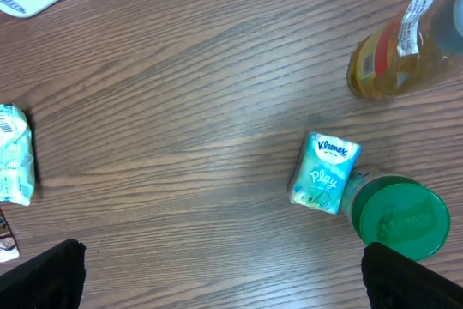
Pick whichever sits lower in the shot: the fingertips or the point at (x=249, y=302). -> the point at (x=249, y=302)
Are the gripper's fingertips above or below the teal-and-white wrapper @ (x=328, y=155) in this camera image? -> below
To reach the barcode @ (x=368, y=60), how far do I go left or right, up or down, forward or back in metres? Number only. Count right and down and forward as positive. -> [0.111, -0.047, 0.164]
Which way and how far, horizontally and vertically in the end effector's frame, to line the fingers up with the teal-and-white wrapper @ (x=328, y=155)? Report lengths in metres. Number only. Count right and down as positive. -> [0.093, 0.041]
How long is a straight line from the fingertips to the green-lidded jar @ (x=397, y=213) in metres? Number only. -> 0.177
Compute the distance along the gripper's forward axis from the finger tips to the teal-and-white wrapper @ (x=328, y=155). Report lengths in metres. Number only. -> 0.169
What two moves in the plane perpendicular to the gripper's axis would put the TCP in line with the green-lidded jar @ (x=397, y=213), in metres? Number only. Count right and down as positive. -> [0.129, 0.060]
